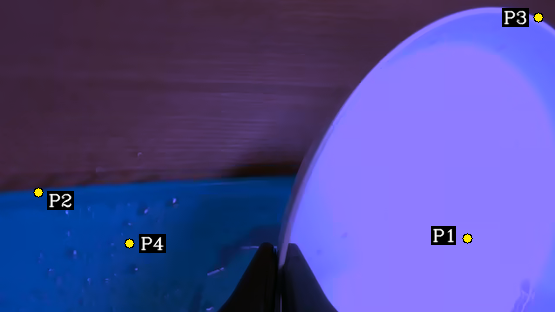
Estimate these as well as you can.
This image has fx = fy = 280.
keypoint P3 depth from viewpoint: 39.0 centimetres.
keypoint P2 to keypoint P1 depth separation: 9.8 centimetres.
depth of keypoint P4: 24.9 centimetres.
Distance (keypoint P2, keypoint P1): 31.2 centimetres.
